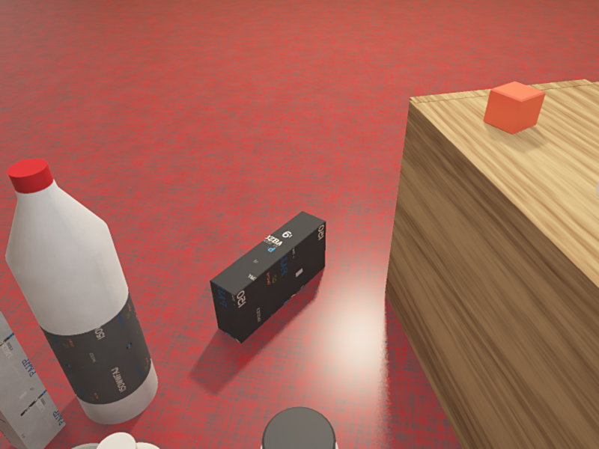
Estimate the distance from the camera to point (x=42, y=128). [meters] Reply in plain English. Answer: It's roughly 1.162 metres from the lens.
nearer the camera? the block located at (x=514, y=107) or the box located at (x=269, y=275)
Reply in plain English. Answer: It's the block.
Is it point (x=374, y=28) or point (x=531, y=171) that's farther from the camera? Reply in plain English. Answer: Point (x=374, y=28) is deeper.
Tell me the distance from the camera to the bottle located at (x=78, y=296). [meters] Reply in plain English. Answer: About 0.425 metres.
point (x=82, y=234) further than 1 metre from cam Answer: No.
